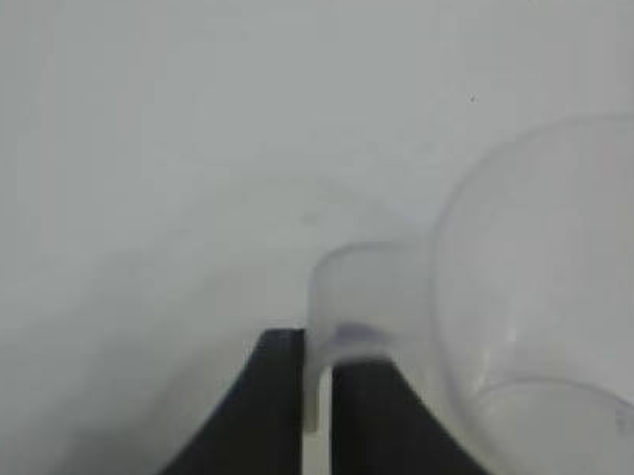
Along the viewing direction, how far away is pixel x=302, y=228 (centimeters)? Approximately 22.8 centimeters.
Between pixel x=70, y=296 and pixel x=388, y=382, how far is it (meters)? About 0.139 meters.
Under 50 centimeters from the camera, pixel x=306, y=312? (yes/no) yes
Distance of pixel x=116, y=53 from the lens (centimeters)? Looks like 27.6 centimeters.
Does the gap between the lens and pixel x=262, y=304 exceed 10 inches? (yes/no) no
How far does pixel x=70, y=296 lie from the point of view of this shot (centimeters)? Roughly 21.8 centimeters.
